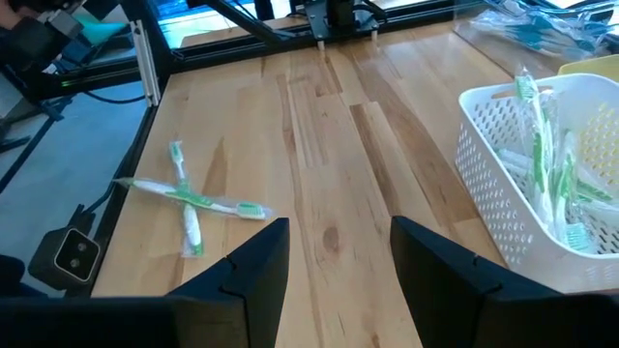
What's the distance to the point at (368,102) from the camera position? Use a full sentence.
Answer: The z-distance from the camera to the point at (368,102) is 47.0 centimeters.
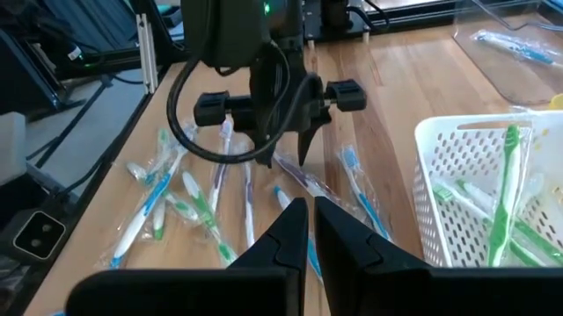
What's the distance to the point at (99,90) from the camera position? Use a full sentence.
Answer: The z-distance from the camera to the point at (99,90) is 235.0 centimeters.
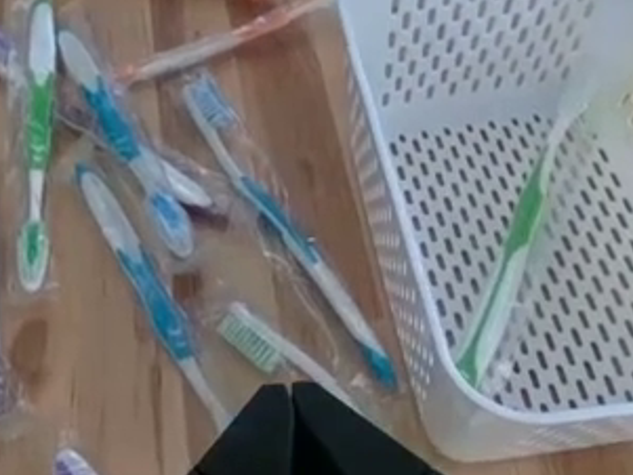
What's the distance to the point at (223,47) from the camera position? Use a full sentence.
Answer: The z-distance from the camera to the point at (223,47) is 37.3 centimeters.
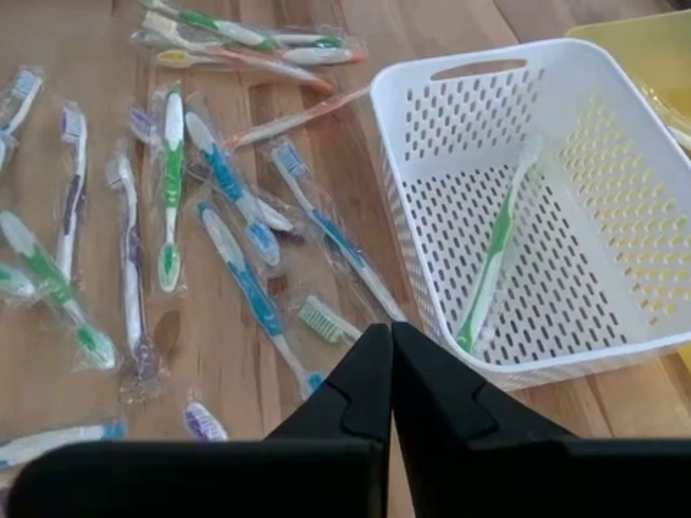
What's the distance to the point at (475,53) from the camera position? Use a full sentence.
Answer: The z-distance from the camera to the point at (475,53) is 28.2 centimeters.
